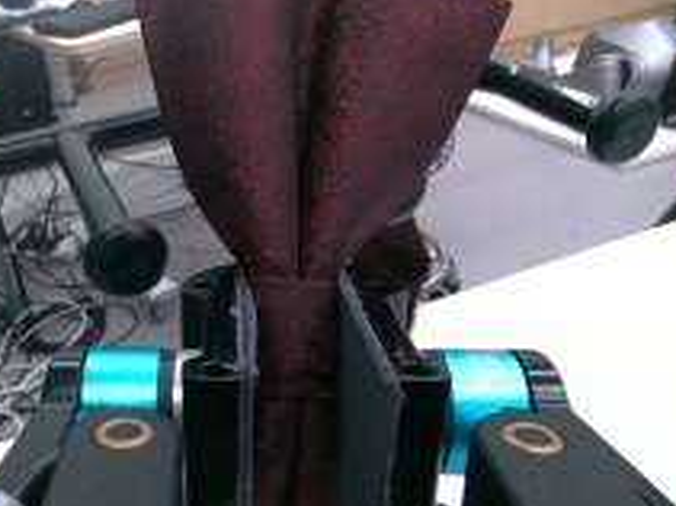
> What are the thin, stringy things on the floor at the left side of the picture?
Cables
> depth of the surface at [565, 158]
220.7 cm
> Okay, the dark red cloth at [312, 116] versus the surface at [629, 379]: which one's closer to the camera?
The dark red cloth at [312, 116]
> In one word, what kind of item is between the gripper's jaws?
Bowtie
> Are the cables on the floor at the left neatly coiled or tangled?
Tangled and messy
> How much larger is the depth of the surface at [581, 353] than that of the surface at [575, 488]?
31.0 cm
